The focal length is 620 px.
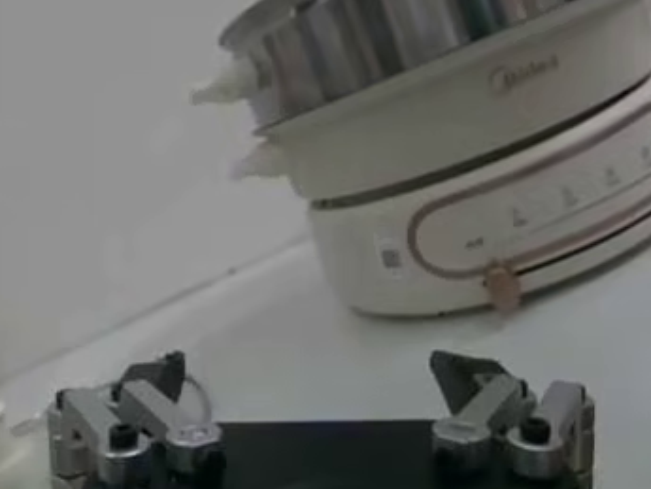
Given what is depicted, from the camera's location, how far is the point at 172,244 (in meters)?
0.77

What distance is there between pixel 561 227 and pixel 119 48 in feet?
1.84

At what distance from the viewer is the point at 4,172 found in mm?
712

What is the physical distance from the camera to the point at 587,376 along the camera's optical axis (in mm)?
292

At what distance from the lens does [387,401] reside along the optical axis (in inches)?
13.45

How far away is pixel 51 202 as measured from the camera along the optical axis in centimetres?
73.1

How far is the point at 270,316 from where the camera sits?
0.57 metres

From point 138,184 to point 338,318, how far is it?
0.37 metres

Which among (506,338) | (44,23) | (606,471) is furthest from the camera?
(44,23)

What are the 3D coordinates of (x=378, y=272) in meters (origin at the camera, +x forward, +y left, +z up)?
(0.411, -0.034, -0.018)

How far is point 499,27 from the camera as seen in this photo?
1.065 feet

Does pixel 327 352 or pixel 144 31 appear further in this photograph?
pixel 144 31

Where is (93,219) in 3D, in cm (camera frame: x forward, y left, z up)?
(74.5, 28.7, 3.0)

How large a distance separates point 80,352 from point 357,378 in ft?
1.56

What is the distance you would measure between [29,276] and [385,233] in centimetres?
54.2

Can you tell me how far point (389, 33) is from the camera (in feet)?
1.09

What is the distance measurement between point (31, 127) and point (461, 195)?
1.848 ft

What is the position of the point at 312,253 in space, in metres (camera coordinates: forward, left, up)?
(0.714, 0.017, -0.010)

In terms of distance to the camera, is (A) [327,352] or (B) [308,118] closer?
(B) [308,118]

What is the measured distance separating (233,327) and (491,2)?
36.9cm

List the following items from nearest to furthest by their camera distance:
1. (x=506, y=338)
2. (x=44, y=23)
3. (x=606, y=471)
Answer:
1. (x=606, y=471)
2. (x=506, y=338)
3. (x=44, y=23)

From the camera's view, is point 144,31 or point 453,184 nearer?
point 453,184

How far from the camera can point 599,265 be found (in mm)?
390
